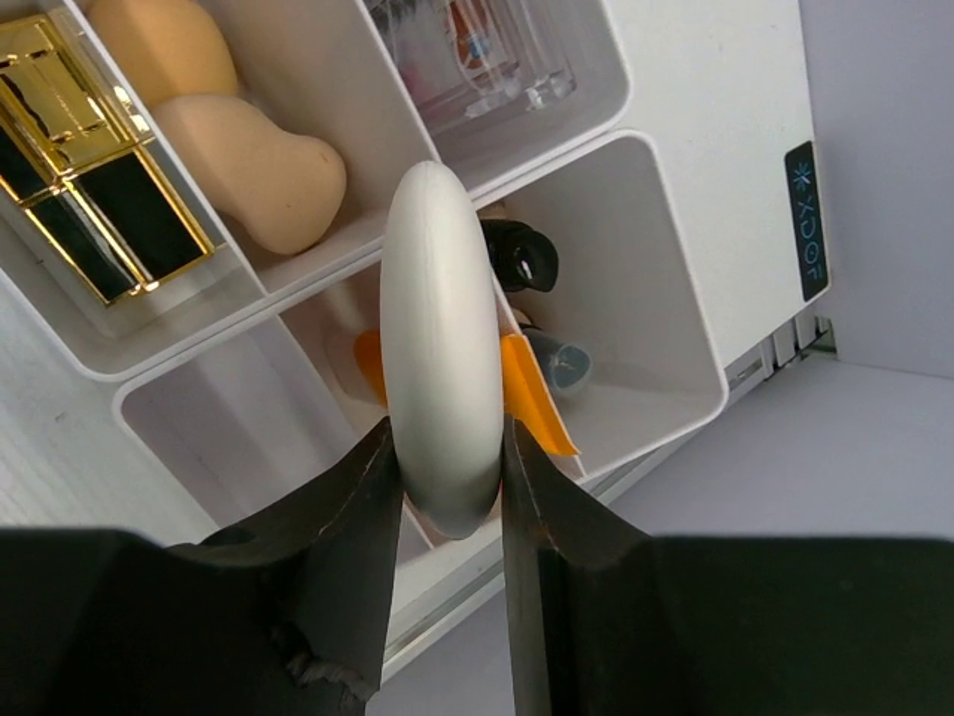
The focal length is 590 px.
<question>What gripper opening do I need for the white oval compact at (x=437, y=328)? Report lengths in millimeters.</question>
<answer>22 millimeters</answer>
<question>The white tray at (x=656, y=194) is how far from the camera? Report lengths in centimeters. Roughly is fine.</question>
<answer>16 centimeters</answer>
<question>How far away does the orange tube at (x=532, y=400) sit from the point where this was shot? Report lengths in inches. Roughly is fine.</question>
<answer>7 inches</answer>
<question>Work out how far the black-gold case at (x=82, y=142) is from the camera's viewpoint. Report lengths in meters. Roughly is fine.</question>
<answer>0.16 meters</answer>
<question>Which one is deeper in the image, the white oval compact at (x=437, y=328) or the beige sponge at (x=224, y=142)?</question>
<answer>the beige sponge</answer>
